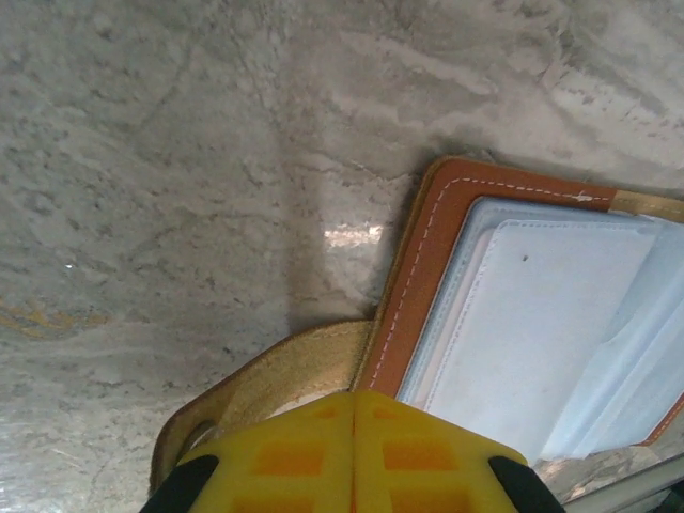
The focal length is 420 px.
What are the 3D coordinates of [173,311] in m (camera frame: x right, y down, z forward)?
(-0.034, 0.011, 0.081)

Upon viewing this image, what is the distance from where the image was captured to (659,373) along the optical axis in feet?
0.498

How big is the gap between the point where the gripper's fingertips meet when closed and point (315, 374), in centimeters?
1.4

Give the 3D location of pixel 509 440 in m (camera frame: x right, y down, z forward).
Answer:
(0.054, 0.061, 0.138)

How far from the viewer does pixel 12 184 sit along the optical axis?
6.1 centimetres

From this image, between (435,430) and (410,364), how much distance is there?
1.40 inches

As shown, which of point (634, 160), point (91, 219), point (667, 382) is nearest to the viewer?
point (91, 219)

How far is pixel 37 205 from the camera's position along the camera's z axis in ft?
0.208

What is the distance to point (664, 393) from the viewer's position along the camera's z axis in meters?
0.163

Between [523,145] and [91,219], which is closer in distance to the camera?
[91,219]

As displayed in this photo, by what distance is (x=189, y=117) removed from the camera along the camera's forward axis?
65 mm

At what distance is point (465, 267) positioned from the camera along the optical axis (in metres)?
0.094

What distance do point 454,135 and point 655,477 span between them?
0.323 meters

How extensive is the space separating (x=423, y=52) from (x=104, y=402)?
93mm

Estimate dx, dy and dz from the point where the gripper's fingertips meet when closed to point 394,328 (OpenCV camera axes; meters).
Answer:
(0.010, -0.018, 0.006)

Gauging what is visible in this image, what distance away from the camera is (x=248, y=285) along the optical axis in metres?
0.084

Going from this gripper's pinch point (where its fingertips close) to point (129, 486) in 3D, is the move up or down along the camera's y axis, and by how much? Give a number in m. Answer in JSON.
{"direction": "down", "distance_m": 0.020}

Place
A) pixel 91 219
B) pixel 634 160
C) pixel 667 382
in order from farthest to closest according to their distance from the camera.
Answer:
pixel 667 382 → pixel 634 160 → pixel 91 219

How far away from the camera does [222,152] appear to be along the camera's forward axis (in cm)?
7.0

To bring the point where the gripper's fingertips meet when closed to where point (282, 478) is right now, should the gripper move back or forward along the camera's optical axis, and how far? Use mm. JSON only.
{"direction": "back", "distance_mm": 35}

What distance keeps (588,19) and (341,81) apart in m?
0.054

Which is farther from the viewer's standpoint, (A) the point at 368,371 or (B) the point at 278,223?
(A) the point at 368,371

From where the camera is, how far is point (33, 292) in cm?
6.9

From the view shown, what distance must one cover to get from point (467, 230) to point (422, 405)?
0.174ft

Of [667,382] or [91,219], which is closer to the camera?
[91,219]

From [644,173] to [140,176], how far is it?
0.124 metres

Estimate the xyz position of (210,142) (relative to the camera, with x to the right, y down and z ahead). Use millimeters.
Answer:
(-22, -19, 68)
